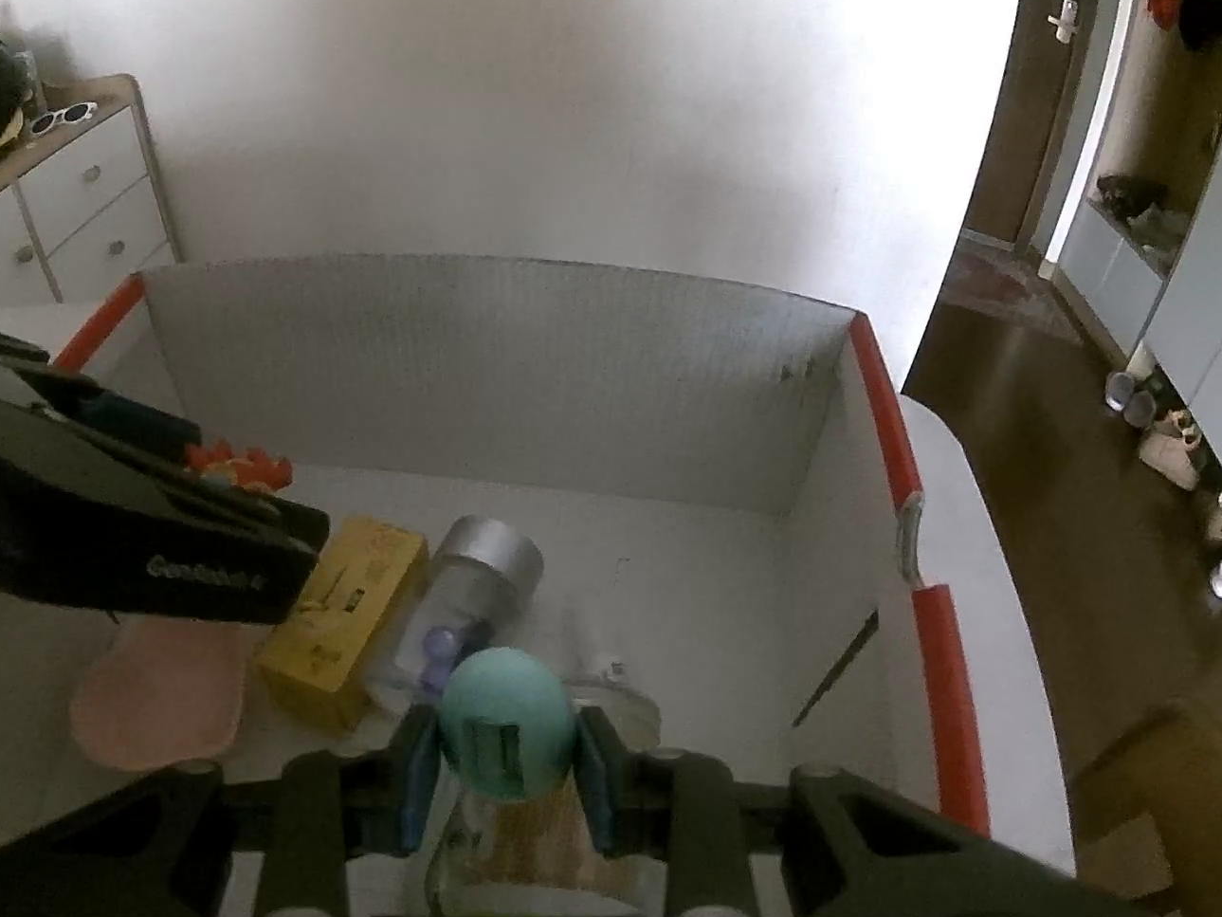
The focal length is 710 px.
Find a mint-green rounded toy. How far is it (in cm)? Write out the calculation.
Location: (505, 713)
Endpoints: (507, 648), (507, 800)
Span in the image = 800 − 648 = 152 px
Real span ≈ 3.0 cm
Distance = focal length × real span ÷ span in the image = 710 × 3.0 ÷ 152 = 14.0 cm
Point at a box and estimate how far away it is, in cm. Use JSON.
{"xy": [311, 662], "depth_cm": 22.2}
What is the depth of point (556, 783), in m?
0.131
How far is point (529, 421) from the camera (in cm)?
27.9
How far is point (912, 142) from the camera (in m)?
0.753
